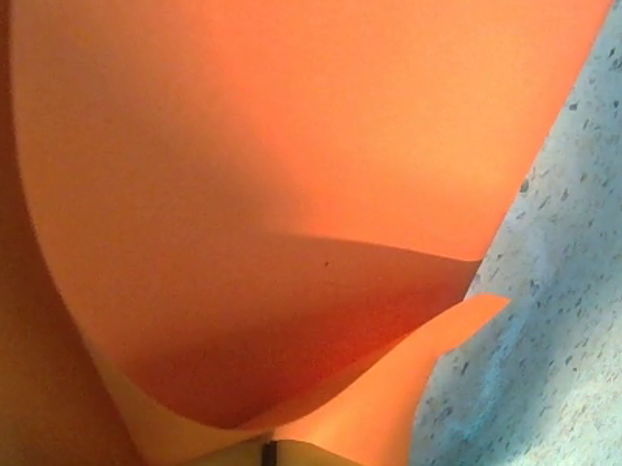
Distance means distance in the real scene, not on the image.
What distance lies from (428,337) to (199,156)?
69 millimetres

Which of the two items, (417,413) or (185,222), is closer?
(185,222)

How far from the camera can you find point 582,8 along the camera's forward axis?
109 millimetres

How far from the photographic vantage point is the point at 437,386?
13.0cm

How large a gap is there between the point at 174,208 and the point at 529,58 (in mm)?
69

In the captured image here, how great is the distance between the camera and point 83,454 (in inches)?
2.74

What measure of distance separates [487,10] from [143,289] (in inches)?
2.49

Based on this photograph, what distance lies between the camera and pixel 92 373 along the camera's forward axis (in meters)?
0.066

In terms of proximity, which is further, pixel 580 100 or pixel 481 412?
pixel 481 412

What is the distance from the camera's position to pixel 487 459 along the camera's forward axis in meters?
0.175

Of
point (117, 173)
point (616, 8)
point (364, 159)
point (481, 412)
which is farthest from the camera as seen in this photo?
point (481, 412)

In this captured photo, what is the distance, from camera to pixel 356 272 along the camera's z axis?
94mm

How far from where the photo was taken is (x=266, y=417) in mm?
93

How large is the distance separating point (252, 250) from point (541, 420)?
15.7 cm

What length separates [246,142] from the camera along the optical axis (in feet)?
0.227

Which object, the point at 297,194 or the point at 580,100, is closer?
the point at 297,194

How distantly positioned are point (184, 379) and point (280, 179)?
29 millimetres

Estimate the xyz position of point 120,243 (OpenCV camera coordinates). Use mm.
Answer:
(-20, 1, 62)

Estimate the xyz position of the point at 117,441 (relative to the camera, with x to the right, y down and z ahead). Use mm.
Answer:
(-24, 26, 73)

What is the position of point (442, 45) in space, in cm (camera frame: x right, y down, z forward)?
(1.8, -2.6, 8.7)

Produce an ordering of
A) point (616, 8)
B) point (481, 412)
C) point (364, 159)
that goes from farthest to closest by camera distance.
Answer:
point (481, 412) → point (616, 8) → point (364, 159)

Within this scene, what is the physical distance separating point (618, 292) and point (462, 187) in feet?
0.395

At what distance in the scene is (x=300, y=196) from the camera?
0.259ft
